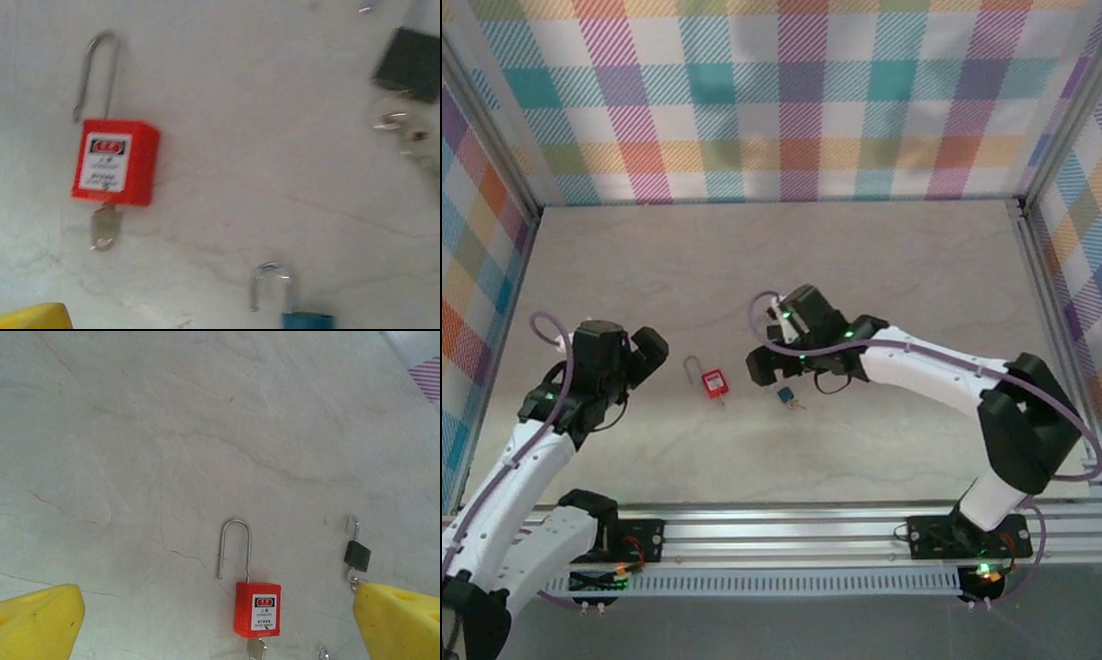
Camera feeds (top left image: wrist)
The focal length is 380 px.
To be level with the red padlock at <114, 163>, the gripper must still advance 115 millimetres.
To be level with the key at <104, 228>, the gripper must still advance 115 millimetres.
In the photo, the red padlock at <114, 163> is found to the left of the gripper.
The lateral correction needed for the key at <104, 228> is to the left.
